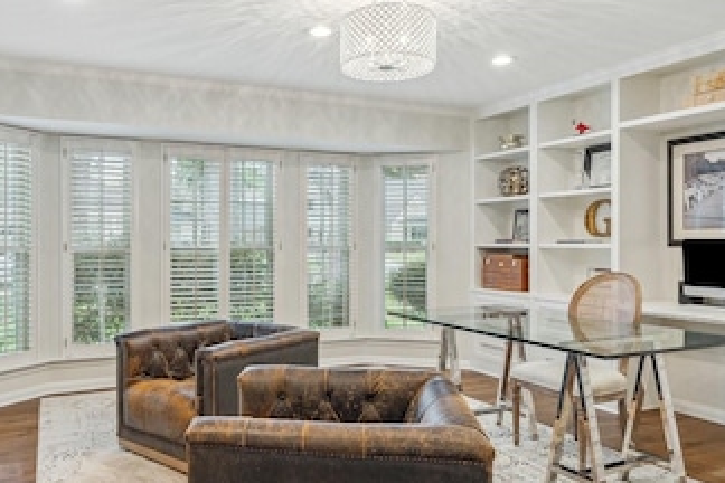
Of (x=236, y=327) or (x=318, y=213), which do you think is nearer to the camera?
(x=236, y=327)

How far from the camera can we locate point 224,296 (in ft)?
18.6

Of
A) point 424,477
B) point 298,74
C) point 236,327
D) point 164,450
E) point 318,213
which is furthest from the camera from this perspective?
point 318,213

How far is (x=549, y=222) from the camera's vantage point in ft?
18.7

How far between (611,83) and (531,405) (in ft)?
8.36

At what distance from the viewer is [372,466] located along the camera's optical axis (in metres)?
1.72

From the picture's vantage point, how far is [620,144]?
16.1ft

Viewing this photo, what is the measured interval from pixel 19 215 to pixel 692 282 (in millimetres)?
5064

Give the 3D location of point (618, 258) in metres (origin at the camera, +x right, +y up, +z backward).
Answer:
(1.84, -0.14, -4.82)

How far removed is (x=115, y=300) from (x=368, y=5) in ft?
11.4

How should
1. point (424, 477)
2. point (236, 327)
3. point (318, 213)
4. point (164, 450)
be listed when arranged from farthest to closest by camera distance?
1. point (318, 213)
2. point (236, 327)
3. point (164, 450)
4. point (424, 477)

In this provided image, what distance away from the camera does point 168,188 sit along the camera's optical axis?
539 cm

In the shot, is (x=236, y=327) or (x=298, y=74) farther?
(x=298, y=74)

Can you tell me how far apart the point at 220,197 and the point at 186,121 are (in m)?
0.99

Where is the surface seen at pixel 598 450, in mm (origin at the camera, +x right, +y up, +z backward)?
(1048, -960, -2940)

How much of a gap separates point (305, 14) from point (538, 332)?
2169 mm

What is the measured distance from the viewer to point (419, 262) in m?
6.49

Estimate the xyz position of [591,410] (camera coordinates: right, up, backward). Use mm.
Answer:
(1030, -786, -2979)

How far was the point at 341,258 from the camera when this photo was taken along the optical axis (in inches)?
251

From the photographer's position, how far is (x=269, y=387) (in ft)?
7.45

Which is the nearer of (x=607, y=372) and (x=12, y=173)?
(x=607, y=372)

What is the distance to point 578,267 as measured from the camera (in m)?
5.71

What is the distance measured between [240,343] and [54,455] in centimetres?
138
